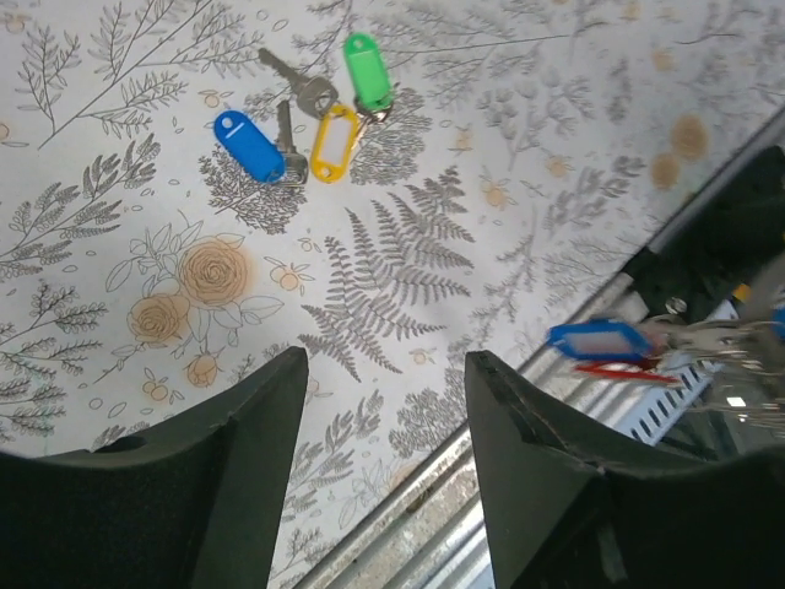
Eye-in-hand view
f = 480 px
In centimeters, how far is the blue tag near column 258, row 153 from the fingertips along x, y and z, given camera axes x right, y down, z forward? Positive values mean it lies in that axis's positive direction from the fingertips.
(-7.7, -10.5, 13.2)

